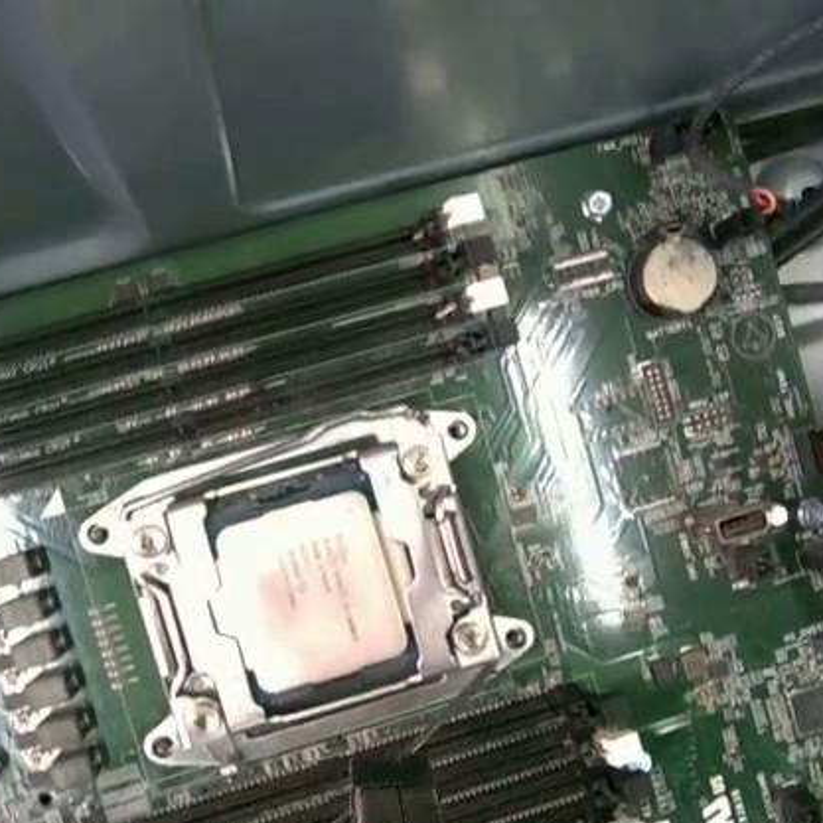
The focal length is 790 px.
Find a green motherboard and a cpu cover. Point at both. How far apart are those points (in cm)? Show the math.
Green motherboard: pixel (668, 492), depth ≈ 20.7 cm
Cpu cover: pixel (415, 518), depth ≈ 19.5 cm
Offset in the image plane ≈ 6.8 cm
Depth offset = 20.7 − 19.5 = 1.2 cm
Total distance = √(offset in the image plane² + depth offset²) = √(6.8² + 1.2²) = 6.9 cm
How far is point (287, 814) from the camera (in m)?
0.197
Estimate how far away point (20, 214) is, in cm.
15.8
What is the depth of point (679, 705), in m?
0.208
